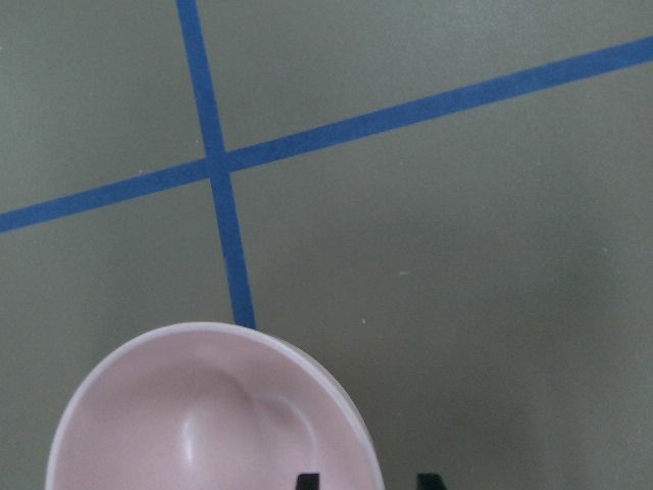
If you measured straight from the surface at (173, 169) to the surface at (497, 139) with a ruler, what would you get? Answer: 0.149 metres.
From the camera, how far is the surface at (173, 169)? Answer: 0.228 metres.
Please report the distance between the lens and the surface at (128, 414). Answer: 0.186 metres.
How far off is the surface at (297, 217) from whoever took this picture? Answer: 0.214 metres.
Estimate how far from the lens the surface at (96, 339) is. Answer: 0.230 metres.
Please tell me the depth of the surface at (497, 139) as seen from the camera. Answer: 0.199 metres.
